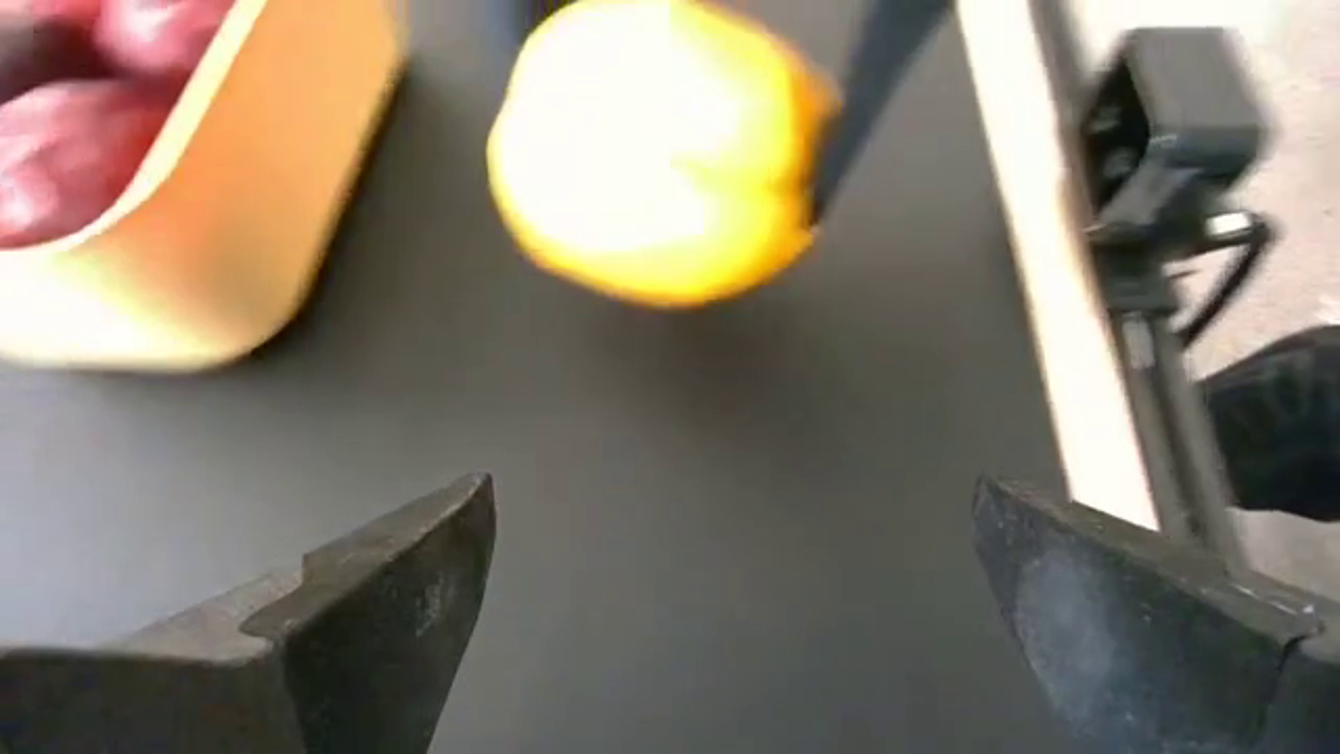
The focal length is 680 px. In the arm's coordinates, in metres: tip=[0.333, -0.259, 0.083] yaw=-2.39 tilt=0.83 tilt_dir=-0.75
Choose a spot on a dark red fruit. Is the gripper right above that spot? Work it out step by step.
Dark red fruit: pixel (80, 126)
Spot straight below the gripper: (738, 603)
Error right in the image ~ -0.177 m
Error up in the image ~ 0.116 m
Image right, in the arm's axes = (cos(yaw), sin(yaw)) = (cos(-2.39), sin(-2.39)) = (-0.731, -0.683)
Image up, in the arm's axes = (-sin(yaw), cos(yaw)) = (0.683, -0.731)
Move = error right * image right + error up * image up = -0.177 * (-0.731, -0.683) + 0.116 * (0.683, -0.731) = (0.209, 0.036) m
New position = tip + move = (0.333, -0.259) + (0.209, 0.036) = (0.542, -0.223) m
Length of the move = sqrt(0.209**2 + 0.036**2) = 0.212 m
Lined up (within 0.02 m)? 0.212 >= 0.02, so no
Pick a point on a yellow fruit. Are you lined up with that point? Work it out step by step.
Yellow fruit: pixel (666, 107)
Spot straight below the gripper: (738, 603)
Error right in the image ~ -0.011 m
Error up in the image ~ 0.081 m
Image right, in the arm's axes = (cos(yaw), sin(yaw)) = (cos(-2.39), sin(-2.39)) = (-0.731, -0.683)
Image up, in the arm's axes = (-sin(yaw), cos(yaw)) = (0.683, -0.731)
Move = error right * image right + error up * image up = -0.011 * (-0.731, -0.683) + 0.081 * (0.683, -0.731) = (0.063, -0.052) m
New position = tip + move = (0.333, -0.259) + (0.063, -0.052) = (0.396, -0.311) m
Length of the move = sqrt(0.063**2 + (-0.052)**2) = 0.082 m
Lined up (within 0.02 m)? 0.082 >= 0.02, so no
